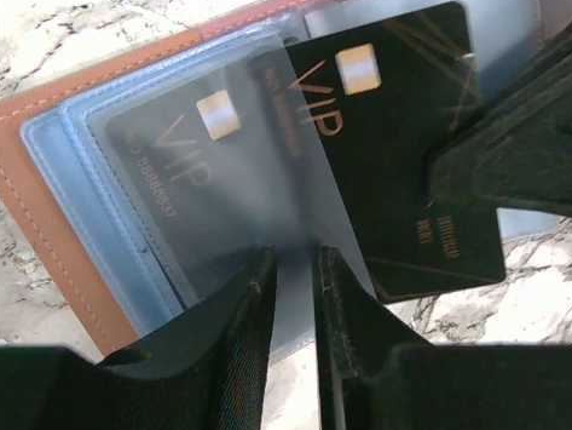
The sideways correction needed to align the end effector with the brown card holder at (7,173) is 6.7 centimetres left.
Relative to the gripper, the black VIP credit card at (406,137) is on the right.
